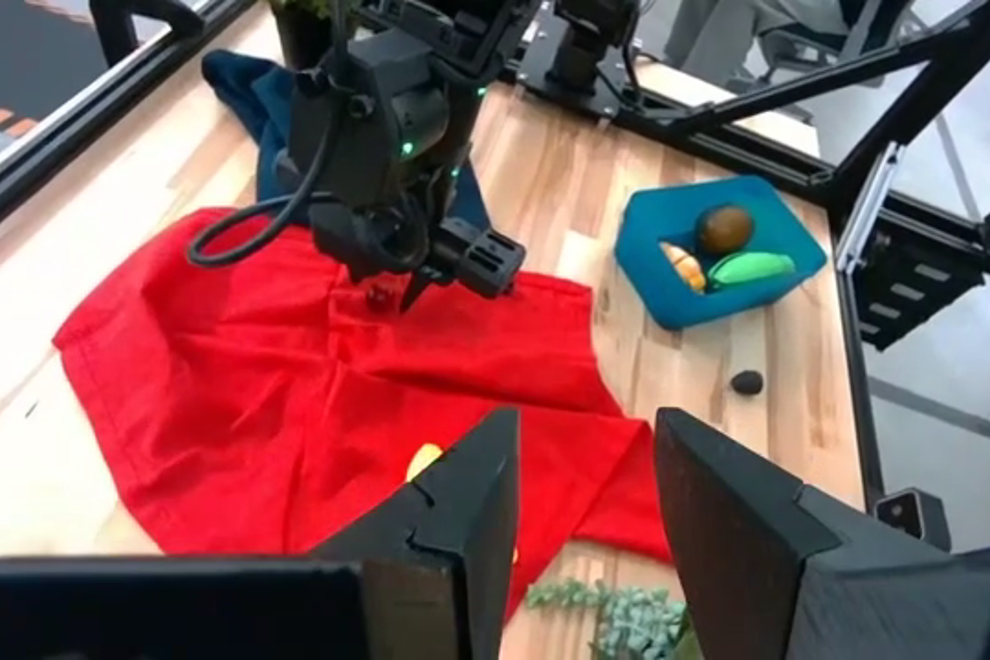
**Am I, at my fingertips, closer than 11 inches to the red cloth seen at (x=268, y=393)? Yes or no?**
No

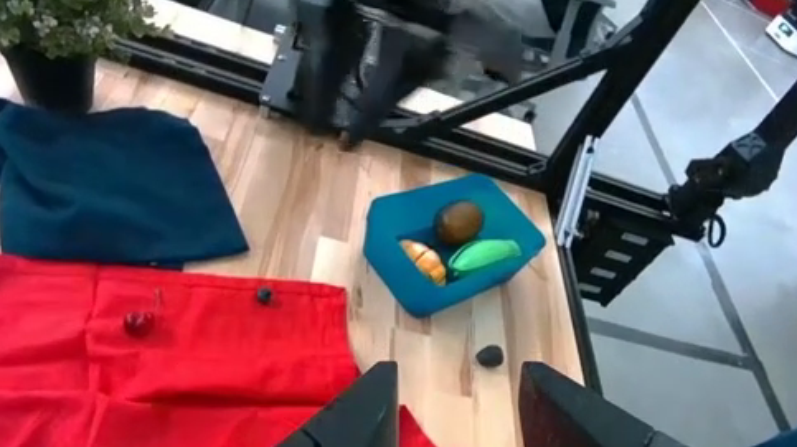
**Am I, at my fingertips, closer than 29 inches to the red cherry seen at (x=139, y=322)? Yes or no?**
Yes

